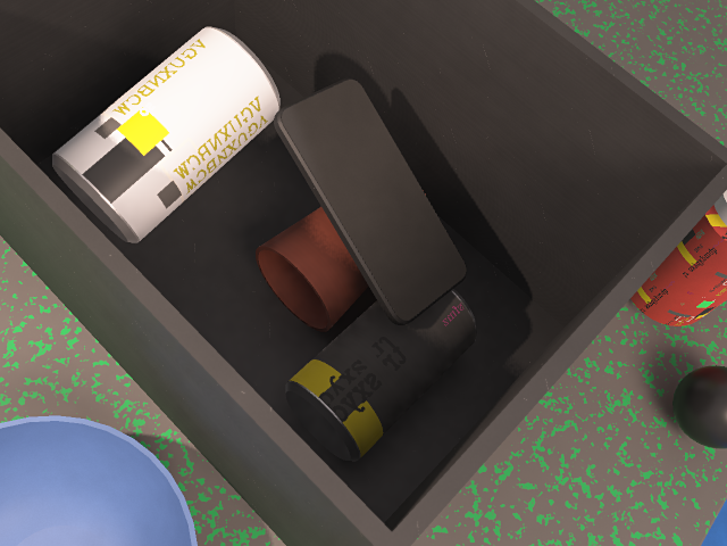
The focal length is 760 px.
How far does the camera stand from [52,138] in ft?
1.836

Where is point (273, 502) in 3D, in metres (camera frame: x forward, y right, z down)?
(0.392, -0.047, 0.119)

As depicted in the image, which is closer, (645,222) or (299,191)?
(645,222)

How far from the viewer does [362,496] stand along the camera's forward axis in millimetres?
492

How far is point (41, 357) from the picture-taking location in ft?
1.663

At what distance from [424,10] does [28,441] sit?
34.6 centimetres

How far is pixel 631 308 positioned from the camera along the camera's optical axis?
583 mm

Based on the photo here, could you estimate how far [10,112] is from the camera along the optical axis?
0.509 m

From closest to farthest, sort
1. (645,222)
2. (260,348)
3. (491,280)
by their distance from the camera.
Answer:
(645,222)
(260,348)
(491,280)

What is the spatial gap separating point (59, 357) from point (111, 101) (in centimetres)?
20.3

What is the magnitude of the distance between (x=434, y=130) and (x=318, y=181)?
119mm

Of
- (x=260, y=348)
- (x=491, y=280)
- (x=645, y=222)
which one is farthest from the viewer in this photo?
(x=491, y=280)

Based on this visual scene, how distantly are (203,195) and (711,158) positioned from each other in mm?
355

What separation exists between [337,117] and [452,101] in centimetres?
8.0

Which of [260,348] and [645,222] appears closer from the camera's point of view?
[645,222]

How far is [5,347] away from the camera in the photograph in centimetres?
50.7

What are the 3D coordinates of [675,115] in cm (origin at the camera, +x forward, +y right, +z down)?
(38.1, 15.7, -7.9)

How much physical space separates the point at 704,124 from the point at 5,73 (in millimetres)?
568

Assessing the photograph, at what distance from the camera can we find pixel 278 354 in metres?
0.527

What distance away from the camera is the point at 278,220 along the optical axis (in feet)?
1.881

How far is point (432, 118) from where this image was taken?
0.520 metres

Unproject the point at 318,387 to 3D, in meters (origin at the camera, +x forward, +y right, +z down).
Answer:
(0.454, -0.027, 0.069)
